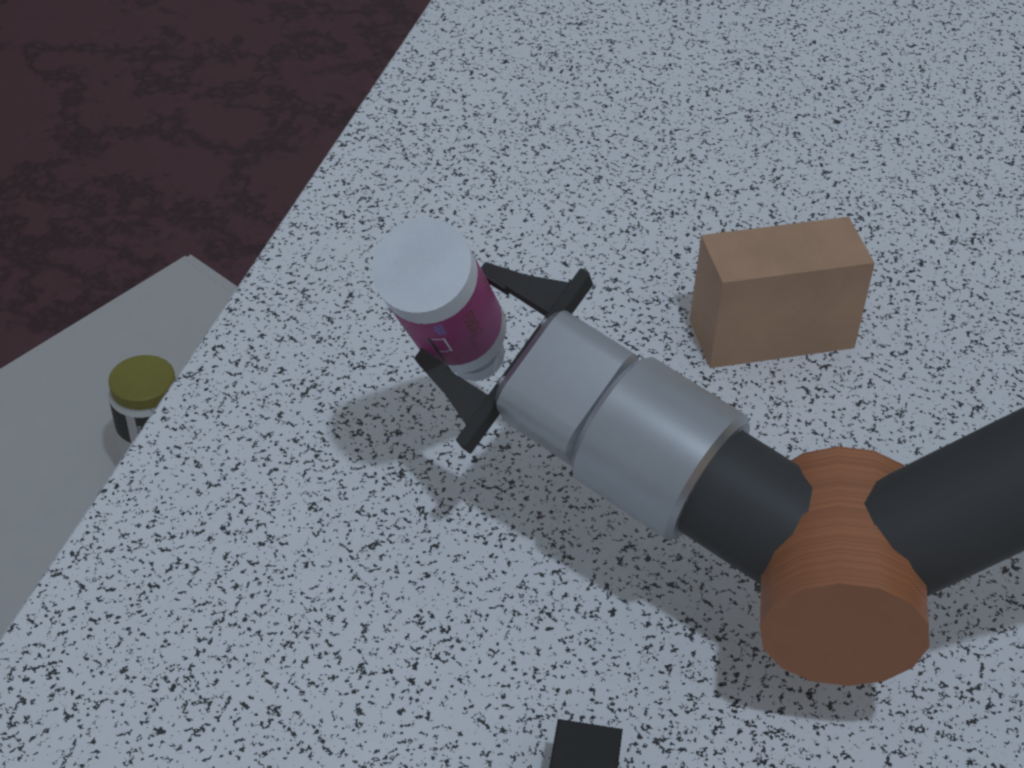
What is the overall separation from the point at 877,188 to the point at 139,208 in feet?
5.444

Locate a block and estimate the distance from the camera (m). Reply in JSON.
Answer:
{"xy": [780, 291], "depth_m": 0.891}

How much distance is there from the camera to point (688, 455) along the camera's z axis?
2.364 feet

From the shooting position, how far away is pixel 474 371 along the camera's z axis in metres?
0.841

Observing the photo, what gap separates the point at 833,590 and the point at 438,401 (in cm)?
29.1

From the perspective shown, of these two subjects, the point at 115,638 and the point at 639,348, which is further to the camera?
the point at 639,348

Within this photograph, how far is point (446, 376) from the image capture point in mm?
783

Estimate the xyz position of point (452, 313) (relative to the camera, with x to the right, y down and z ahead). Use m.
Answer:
(-0.027, -0.032, 0.742)

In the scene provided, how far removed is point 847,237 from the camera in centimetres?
90.6

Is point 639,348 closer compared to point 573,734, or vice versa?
point 573,734

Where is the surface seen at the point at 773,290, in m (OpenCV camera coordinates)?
(0.142, -0.051, 0.890)

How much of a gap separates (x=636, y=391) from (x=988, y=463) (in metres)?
0.155

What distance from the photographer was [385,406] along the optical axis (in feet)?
2.942

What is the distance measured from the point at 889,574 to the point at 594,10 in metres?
0.616

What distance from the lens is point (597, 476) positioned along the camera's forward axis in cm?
74.3

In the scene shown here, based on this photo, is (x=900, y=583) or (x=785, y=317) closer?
(x=900, y=583)

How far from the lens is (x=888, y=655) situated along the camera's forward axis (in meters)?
0.706

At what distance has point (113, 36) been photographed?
9.231 feet
